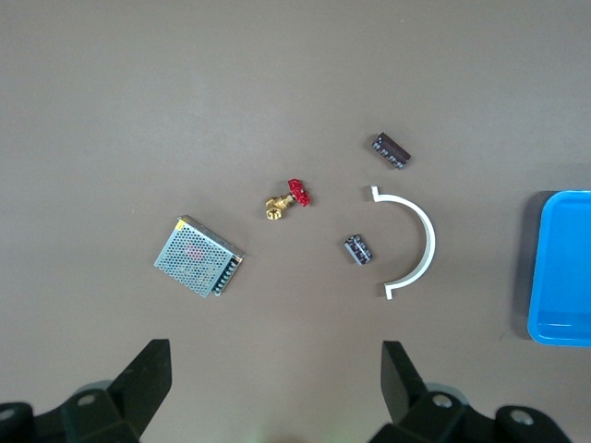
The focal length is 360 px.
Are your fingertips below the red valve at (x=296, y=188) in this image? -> yes
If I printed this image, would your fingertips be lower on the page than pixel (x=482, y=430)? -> no
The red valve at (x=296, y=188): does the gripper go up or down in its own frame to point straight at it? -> up
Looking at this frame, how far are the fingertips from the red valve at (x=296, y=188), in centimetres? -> 43.8
